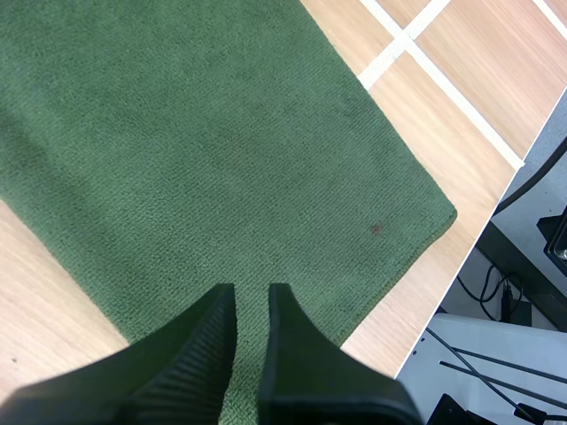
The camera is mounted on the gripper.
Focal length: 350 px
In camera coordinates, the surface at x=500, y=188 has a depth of 28 cm.
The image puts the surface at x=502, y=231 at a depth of 104 cm.
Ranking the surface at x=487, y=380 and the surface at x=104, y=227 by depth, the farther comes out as the surface at x=487, y=380.
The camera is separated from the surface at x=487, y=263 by 116 cm.
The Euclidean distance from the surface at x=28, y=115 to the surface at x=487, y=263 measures 129 cm.
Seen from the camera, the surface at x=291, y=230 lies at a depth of 20 cm.
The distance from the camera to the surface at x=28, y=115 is 16 cm.
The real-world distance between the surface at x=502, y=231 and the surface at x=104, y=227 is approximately 114 cm.
